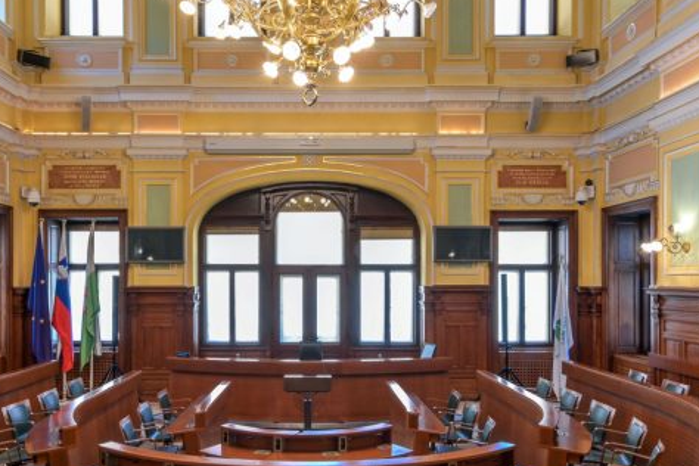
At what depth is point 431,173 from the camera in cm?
1212

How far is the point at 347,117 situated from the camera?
12.0 m

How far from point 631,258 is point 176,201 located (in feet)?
24.3

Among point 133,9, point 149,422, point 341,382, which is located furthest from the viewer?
point 133,9

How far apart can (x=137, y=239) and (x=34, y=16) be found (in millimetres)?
3973

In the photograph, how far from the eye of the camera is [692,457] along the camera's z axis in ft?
21.1

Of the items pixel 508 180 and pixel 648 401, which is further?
pixel 508 180

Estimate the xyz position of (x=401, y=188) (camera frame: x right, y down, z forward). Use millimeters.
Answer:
(840, -753, 12097)

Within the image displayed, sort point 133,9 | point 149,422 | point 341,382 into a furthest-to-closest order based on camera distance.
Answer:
point 133,9, point 341,382, point 149,422

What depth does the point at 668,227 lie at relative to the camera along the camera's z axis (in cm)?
941

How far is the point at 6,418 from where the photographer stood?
7124mm

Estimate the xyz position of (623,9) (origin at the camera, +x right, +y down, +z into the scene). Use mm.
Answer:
(4187, -3451, 11397)

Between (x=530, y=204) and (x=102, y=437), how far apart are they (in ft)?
25.1

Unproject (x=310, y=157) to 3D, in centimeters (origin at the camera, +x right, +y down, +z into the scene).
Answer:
(-67, -126, 1201)

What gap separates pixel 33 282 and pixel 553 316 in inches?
323

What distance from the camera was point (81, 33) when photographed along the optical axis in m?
12.0

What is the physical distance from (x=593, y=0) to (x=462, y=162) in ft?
11.1

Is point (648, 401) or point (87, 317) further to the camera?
point (87, 317)

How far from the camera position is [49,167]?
11.8m

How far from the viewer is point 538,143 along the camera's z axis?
40.0 ft

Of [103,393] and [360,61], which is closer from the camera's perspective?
[103,393]

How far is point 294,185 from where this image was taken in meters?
12.5

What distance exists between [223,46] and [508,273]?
20.1ft
